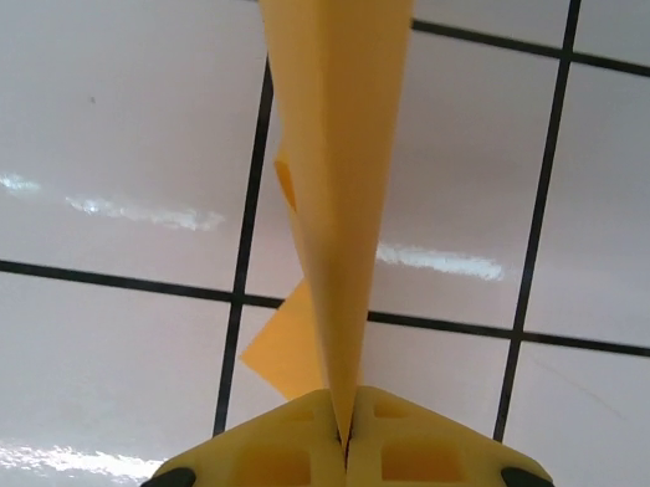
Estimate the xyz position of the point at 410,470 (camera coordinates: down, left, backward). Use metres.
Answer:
(0.034, -0.013, -0.072)

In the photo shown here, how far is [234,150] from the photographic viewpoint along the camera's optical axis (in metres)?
0.163

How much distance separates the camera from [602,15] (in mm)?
168

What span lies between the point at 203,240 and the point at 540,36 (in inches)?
5.32

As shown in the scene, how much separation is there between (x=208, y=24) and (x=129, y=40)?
1.01 inches

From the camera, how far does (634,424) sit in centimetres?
18.2

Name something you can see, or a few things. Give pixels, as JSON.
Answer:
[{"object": "paper", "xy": [334, 119]}]

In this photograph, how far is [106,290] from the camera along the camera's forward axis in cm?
16.4

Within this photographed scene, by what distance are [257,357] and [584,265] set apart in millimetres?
121

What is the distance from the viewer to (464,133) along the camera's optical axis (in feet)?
0.550

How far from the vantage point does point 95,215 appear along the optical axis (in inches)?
6.35

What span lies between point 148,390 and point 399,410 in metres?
0.116

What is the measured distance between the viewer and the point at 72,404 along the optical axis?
16.6 centimetres

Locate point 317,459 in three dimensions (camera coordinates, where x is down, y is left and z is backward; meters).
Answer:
(0.029, 0.001, -0.067)

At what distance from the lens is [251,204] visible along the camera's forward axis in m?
0.165
